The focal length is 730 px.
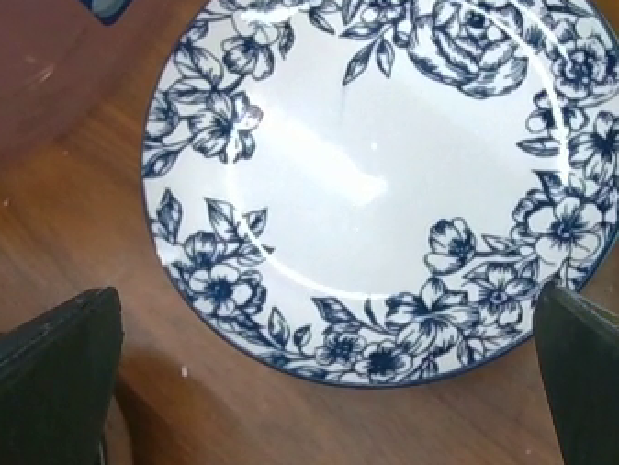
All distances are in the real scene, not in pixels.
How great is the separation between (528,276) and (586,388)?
179 millimetres

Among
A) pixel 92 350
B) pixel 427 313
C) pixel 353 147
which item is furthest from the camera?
pixel 353 147

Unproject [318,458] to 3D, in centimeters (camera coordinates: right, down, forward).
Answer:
(0.5, 10.9, 35.3)

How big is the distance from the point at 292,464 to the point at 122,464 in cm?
8.1

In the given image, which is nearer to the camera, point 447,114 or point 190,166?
point 447,114

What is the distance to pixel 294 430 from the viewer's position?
35.8 cm

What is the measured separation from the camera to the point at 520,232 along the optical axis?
0.984 feet

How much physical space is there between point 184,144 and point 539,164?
163 millimetres

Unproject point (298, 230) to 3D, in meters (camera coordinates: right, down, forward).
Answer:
(-0.005, -0.001, 0.327)

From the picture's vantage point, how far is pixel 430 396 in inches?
13.50

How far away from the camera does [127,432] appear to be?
13.73 inches

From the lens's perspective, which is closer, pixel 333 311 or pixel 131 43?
pixel 333 311

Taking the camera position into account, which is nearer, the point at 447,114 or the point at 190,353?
the point at 447,114

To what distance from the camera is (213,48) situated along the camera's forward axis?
1.150 ft

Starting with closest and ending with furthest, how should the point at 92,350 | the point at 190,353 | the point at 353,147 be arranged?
the point at 92,350 → the point at 353,147 → the point at 190,353

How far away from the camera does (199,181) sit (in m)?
0.341

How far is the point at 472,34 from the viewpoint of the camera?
0.326 m

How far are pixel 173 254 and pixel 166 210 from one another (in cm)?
2.2

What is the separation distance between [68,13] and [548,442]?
0.297 m

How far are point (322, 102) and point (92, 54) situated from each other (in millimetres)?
132

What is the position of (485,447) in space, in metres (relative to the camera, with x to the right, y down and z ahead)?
(0.081, 0.099, 0.333)

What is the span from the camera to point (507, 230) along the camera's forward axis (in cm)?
30.2

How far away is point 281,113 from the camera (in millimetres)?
342
